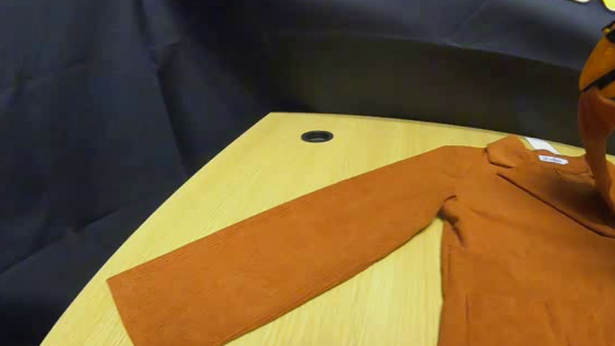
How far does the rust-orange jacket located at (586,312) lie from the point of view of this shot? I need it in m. 0.203 metres from the camera.
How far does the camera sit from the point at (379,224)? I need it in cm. I'd estimate 34.4 centimetres.
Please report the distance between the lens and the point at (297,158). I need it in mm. Approximately 524 millimetres.
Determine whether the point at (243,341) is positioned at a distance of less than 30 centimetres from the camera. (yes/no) Yes
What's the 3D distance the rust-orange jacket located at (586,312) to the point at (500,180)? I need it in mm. The distance is about 258 millimetres.
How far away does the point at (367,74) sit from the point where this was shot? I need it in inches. It's 24.2 inches away.
